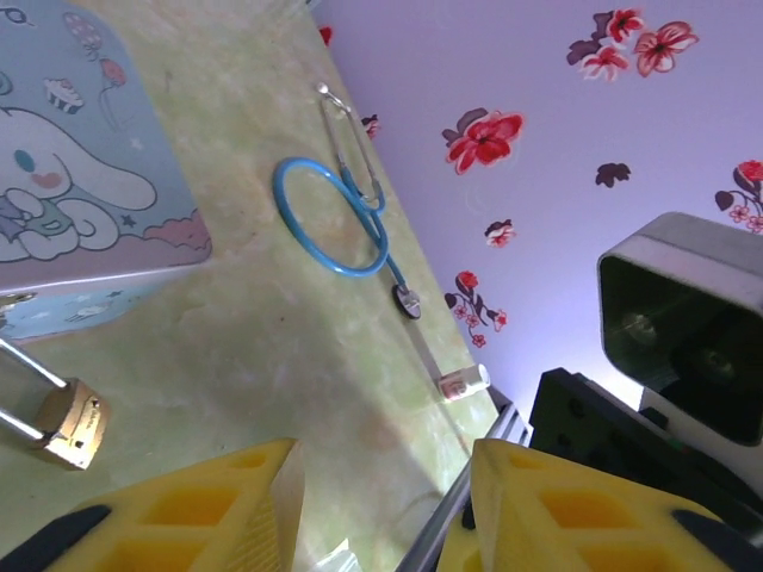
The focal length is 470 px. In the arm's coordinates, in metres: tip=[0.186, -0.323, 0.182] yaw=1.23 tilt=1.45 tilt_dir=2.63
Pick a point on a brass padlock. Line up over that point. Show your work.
Brass padlock: at (67, 429)
Where the gripper would land: below the image
Error right in the image ≈ -0.014 m
Error up in the image ≈ 0.045 m
Image right, in the arm's axes = (cos(yaw), sin(yaw)) = (cos(1.23), sin(1.23)) = (0.334, 0.942)
Image up, in the arm's axes = (-sin(yaw), cos(yaw)) = (-0.942, 0.334)
Move = error right · image right + error up · image up = -0.014 · (0.334, 0.942) + 0.045 · (-0.942, 0.334) = (-0.047, 0.002) m
New position = tip + move = (0.186, -0.323) + (-0.047, 0.002) = (0.139, -0.321) m
Length of the move = √((-0.047)² + 0.002²) = 0.047 m
Lined up before moving (within 0.02 m)? 0.047 ≥ 0.02, so no
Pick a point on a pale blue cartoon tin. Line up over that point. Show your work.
Pale blue cartoon tin: at (101, 225)
Where the gripper would land: below the image
Error right in the image ≈ -0.055 m
Error up in the image ≈ 0.089 m
Image right, in the arm's axes = (cos(yaw), sin(yaw)) = (cos(1.23), sin(1.23)) = (0.334, 0.942)
Image up, in the arm's axes = (-sin(yaw), cos(yaw)) = (-0.942, 0.334)
Move = error right · image right + error up · image up = -0.055 · (0.334, 0.942) + 0.089 · (-0.942, 0.334) = (-0.102, -0.022) m
New position = tip + move = (0.186, -0.323) + (-0.102, -0.022) = (0.084, -0.345) m
Length of the move = √((-0.102)² + (-0.022)²) = 0.104 m
Lined up before moving (within 0.02 m)? 0.104 ≥ 0.02, so no
